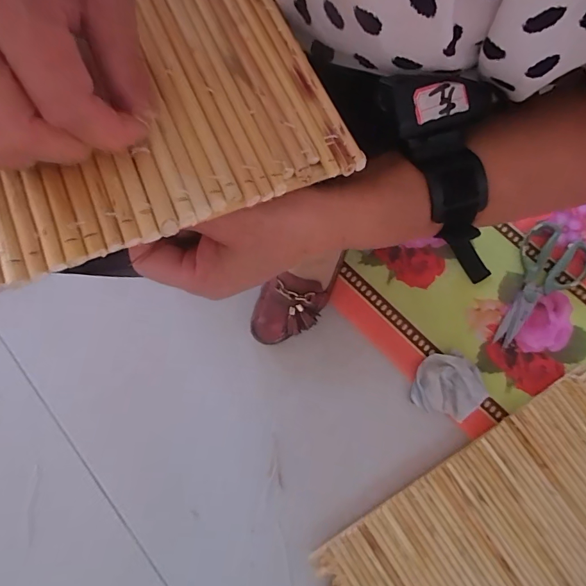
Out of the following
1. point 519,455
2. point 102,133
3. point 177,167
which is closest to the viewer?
point 102,133

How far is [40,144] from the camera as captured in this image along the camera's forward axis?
16.7 cm

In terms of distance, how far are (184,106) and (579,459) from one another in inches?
25.10

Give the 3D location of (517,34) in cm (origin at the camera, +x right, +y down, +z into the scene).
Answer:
(10.0, -11.6, 16.4)

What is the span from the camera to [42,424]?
2.091 feet

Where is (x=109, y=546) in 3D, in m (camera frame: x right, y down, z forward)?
(-0.237, 0.332, 0.619)

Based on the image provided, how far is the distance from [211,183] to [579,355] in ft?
1.968

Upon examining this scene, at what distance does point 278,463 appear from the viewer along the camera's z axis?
601 millimetres

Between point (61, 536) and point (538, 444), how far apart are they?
65.2 centimetres

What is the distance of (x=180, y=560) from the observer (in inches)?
23.70

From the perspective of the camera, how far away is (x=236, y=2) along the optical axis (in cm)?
23.3

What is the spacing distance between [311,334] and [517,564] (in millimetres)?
400

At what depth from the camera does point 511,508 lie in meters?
0.544

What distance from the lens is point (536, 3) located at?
0.146 metres

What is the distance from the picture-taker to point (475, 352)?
1.907ft

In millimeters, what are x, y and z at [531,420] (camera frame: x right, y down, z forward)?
(327, 172, 548)

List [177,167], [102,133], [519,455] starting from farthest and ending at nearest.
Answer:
[519,455] → [177,167] → [102,133]

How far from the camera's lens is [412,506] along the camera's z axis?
552 millimetres

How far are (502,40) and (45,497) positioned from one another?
0.741 meters

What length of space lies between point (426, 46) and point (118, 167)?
0.158 m

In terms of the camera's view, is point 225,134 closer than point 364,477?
Yes

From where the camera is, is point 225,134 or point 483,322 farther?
point 483,322

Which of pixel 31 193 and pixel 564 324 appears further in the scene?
pixel 564 324
